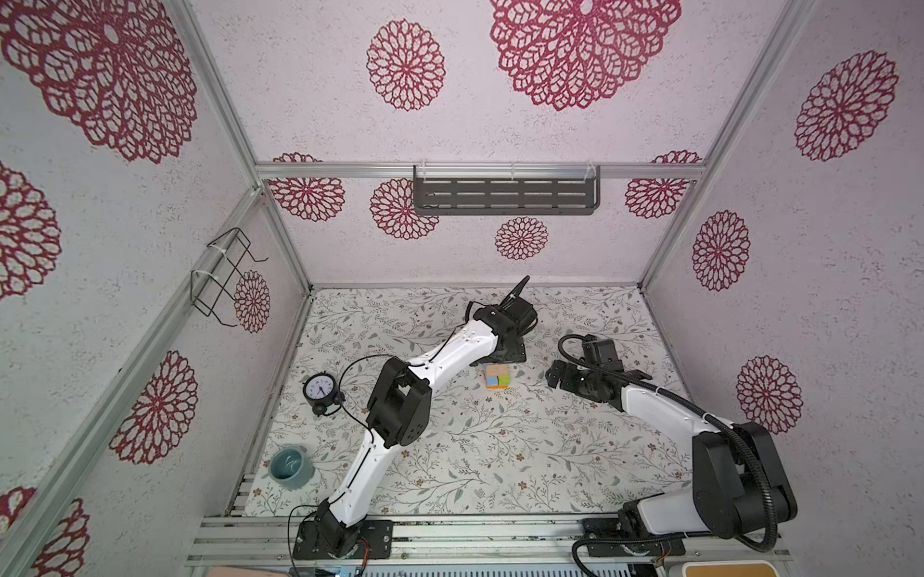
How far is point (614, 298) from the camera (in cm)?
120.9
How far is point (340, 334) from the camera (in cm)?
110.8
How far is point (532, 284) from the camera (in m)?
1.264
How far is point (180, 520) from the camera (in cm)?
72.3
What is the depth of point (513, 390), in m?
0.985
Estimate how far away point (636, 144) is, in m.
0.918
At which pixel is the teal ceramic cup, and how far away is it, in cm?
(288, 465), 84.2 cm
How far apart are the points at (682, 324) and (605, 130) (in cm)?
61.6
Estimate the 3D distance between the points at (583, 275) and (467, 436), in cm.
71.9
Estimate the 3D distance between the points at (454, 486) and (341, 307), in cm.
66.8
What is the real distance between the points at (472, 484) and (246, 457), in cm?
58.1
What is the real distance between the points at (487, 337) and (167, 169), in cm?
69.1
